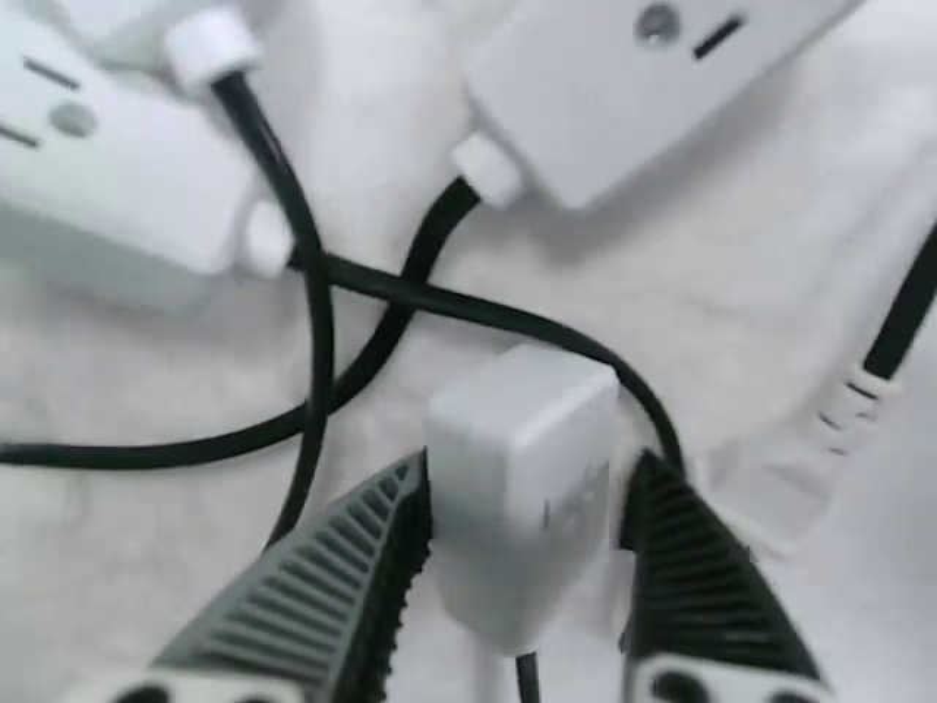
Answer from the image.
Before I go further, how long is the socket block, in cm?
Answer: roughly 5.5 centimetres
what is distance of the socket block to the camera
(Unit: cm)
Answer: roughly 9.6 centimetres
